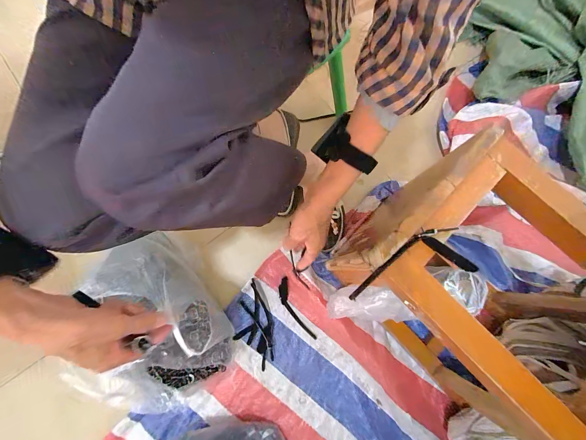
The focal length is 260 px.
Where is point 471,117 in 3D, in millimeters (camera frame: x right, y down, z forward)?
(409, -236, 602)

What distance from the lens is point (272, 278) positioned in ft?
1.850

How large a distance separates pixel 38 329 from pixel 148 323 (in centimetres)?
10.1

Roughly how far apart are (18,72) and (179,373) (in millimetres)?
945

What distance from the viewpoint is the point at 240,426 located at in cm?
47.8

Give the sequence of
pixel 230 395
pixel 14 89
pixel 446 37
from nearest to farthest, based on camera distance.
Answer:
pixel 446 37 → pixel 230 395 → pixel 14 89

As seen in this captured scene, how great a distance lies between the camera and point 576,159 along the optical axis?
23.88 inches

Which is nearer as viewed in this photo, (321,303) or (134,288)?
(134,288)

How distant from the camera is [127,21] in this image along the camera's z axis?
0.271m

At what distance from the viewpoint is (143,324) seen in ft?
0.978

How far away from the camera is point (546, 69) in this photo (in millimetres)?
622

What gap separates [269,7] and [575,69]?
2.575 ft

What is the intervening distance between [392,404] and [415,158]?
531mm

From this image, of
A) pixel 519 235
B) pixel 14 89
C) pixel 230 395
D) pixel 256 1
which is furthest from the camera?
pixel 14 89

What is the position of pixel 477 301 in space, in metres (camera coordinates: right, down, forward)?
(0.284, 0.125, 0.402)

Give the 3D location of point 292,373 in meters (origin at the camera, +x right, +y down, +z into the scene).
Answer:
(-0.002, 0.313, 0.533)

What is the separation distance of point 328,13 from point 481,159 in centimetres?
23.6

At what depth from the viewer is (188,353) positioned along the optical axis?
41.0cm

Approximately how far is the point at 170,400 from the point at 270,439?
0.195 metres

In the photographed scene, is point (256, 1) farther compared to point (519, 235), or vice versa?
point (519, 235)

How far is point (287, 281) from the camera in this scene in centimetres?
55.4

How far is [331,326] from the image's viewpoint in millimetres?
533

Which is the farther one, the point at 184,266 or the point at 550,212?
the point at 184,266
